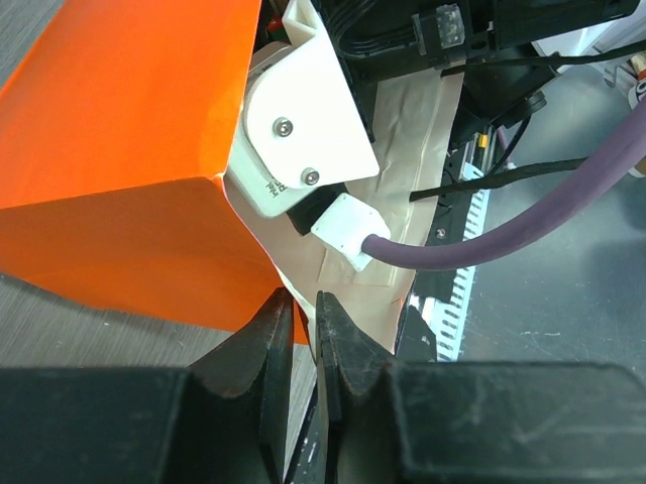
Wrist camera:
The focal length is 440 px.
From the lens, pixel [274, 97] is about 0.122 m away.
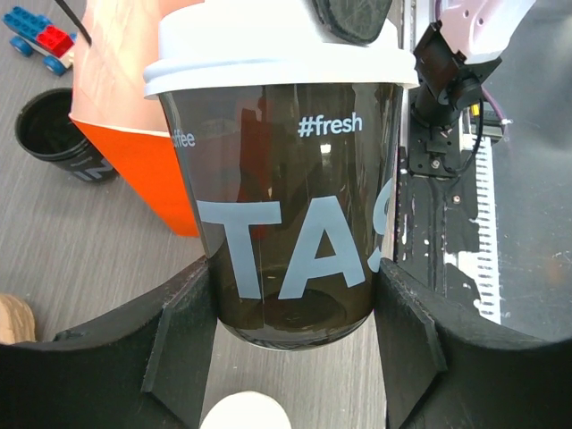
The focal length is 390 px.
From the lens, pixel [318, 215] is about 0.104 m away.
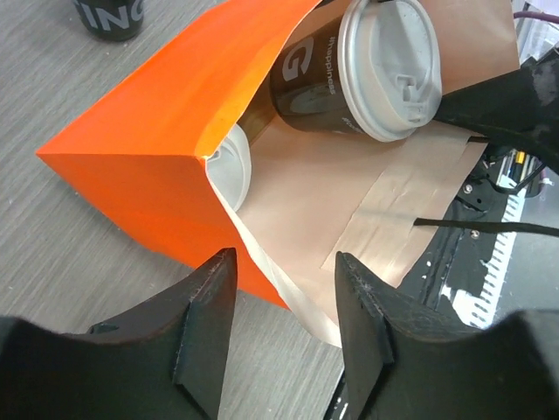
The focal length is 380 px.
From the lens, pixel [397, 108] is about 0.216 m away.
